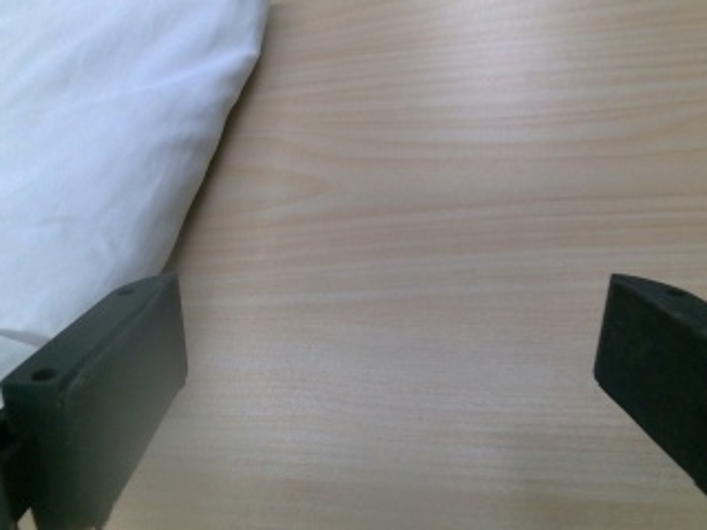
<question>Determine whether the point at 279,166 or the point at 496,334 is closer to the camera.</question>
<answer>The point at 496,334.</answer>
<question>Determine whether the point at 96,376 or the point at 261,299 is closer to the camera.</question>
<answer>The point at 96,376.</answer>
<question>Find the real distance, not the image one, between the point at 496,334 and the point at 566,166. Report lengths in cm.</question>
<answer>About 7.4 centimetres.</answer>
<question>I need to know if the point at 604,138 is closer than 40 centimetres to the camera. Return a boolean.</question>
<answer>True</answer>
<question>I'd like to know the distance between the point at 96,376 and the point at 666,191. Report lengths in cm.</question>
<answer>About 18.0 centimetres.</answer>
